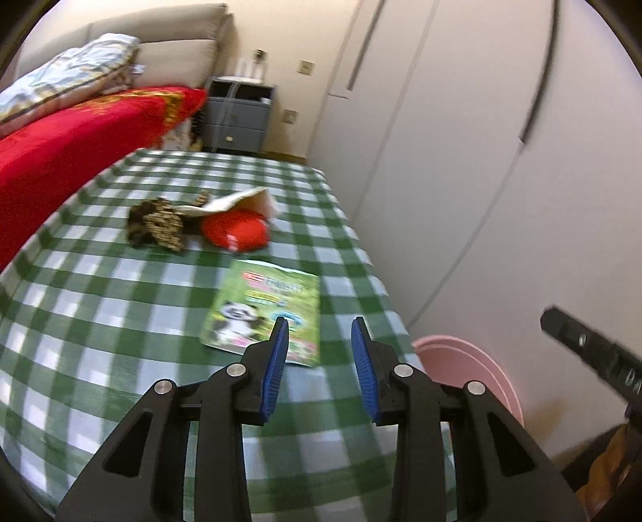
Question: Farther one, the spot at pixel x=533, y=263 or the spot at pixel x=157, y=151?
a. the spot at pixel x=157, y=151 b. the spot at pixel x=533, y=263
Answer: a.

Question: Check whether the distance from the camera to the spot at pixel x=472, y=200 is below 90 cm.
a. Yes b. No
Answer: a.

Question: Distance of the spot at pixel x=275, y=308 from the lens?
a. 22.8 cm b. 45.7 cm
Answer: a.

